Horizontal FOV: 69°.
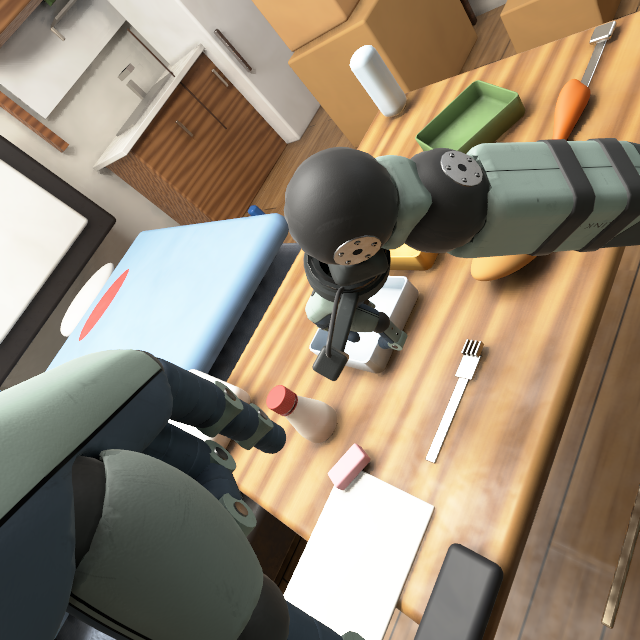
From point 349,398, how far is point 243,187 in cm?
286.2

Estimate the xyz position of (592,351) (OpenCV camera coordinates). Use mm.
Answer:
(719, 83, 1220)

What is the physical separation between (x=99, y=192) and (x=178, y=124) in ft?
2.674

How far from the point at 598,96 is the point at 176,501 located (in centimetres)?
72.5

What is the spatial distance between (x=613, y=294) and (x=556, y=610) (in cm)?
80.1

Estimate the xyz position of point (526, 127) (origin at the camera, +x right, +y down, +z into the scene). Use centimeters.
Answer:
(29.4, -27.4, 65.8)

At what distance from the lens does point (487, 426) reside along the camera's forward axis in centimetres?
46.4

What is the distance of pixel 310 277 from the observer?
1.131 ft

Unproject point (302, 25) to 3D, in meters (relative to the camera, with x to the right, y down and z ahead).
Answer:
(-0.082, -1.385, 2.172)

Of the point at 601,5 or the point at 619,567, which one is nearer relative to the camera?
the point at 619,567

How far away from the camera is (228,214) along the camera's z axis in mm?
3162

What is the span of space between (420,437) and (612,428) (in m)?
0.840

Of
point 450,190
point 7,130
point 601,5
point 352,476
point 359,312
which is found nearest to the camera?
point 450,190

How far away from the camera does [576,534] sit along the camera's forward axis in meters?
1.033

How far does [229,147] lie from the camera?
311.8 centimetres

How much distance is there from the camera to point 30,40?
2.815 m

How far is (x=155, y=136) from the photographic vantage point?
2801 mm

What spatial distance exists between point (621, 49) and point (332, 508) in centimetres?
70.1

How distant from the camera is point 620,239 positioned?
34.3 centimetres

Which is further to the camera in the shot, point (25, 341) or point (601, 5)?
point (25, 341)

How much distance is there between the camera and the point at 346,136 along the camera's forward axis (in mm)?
2625

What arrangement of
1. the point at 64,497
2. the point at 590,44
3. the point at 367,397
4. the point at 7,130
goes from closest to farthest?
the point at 64,497 → the point at 367,397 → the point at 590,44 → the point at 7,130
